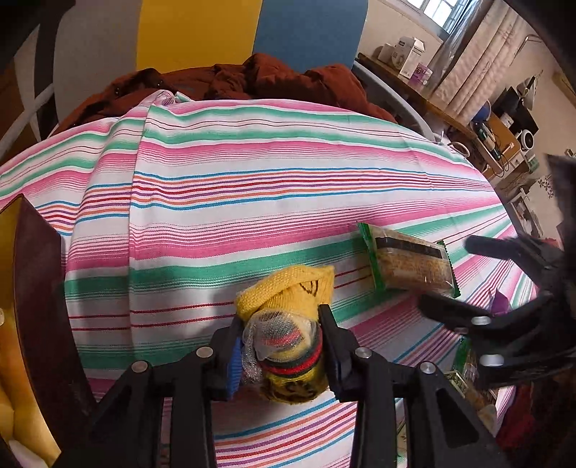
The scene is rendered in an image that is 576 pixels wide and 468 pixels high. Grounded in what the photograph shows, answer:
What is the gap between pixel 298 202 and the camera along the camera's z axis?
0.173 metres

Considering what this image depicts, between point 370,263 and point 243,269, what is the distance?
9.8 centimetres

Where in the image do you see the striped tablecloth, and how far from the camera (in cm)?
[230,187], 16.3 cm

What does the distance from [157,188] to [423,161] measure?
0.355 meters

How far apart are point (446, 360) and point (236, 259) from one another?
20.3 cm

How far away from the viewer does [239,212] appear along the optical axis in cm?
15.6

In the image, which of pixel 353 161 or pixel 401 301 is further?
pixel 353 161

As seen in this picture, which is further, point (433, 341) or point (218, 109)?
point (218, 109)

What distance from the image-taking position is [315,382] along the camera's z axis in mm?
81

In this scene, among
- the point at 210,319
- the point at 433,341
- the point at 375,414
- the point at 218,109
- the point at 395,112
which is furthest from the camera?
the point at 395,112

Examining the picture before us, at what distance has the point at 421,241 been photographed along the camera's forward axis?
168 millimetres

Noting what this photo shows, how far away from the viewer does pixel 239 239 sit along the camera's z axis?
0.146 metres

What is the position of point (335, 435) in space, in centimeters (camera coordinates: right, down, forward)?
(3.3, 11.8, 10.1)

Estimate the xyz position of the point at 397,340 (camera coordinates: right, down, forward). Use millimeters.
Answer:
(87, 68, 142)

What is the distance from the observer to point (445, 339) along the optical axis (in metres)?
0.153

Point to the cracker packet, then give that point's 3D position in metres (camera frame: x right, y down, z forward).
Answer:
(410, 263), at (0.101, 0.010, 0.154)

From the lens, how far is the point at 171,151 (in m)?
0.163

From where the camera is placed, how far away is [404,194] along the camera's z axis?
8.67 inches

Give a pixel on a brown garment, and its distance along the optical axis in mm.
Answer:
(252, 83), 400 mm

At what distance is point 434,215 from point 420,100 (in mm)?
652
